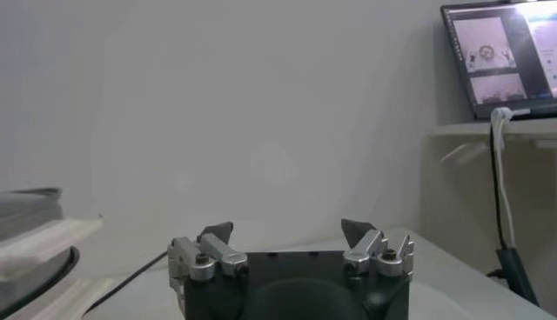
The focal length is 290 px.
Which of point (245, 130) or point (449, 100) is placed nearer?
point (245, 130)

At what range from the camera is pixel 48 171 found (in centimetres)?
55.7

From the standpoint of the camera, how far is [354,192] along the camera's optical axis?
0.682m

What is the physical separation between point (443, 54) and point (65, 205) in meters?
0.919

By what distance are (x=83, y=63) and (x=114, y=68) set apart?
0.054 m

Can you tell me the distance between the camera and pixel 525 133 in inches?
17.11

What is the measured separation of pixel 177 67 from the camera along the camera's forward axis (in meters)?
0.585

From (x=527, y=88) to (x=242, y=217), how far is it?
67.3 cm

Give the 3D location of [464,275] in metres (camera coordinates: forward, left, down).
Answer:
(0.436, -0.283, 0.169)

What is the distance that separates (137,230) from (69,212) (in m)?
0.134

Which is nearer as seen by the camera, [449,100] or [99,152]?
[99,152]

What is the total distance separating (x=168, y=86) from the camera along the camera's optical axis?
585 mm

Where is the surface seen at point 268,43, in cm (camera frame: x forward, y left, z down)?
(61.9, 2.6, -26.2)

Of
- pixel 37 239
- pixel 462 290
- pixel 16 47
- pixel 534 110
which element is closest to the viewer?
pixel 37 239

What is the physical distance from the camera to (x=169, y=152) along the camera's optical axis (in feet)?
1.961

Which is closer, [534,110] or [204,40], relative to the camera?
[534,110]

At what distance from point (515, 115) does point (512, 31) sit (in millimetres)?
317

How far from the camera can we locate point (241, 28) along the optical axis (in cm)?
60.5

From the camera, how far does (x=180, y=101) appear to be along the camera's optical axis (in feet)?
1.945

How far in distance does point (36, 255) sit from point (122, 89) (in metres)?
0.440

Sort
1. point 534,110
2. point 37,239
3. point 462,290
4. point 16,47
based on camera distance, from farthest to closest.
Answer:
1. point 16,47
2. point 534,110
3. point 462,290
4. point 37,239

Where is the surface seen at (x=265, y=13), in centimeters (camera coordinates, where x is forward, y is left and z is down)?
(61.2, 3.1, -32.6)

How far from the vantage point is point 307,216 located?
2.183 feet
